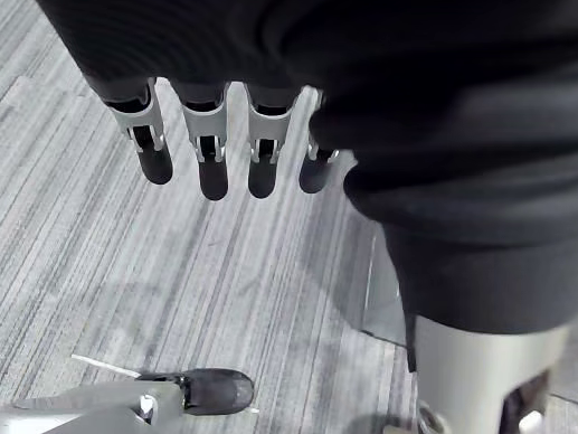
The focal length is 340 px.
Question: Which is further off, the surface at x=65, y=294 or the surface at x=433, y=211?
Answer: the surface at x=65, y=294

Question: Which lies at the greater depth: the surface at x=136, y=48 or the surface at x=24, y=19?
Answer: the surface at x=24, y=19

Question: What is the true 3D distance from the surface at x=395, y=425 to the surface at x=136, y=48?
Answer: 640 millimetres

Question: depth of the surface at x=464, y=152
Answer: 54 millimetres

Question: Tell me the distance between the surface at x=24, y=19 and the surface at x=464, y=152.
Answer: 1006 millimetres

